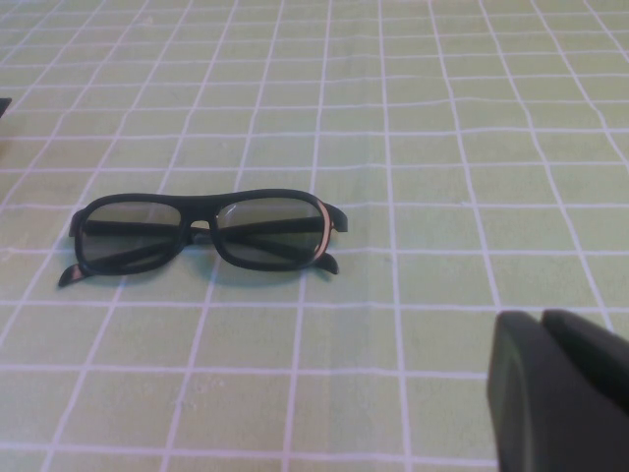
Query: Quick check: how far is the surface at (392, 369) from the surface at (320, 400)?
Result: 0.037 meters
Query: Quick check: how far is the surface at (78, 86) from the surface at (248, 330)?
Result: 0.328 meters
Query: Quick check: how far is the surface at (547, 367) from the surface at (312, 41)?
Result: 0.532 meters
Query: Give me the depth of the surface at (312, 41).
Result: 0.573 meters
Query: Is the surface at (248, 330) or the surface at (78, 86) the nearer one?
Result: the surface at (248, 330)
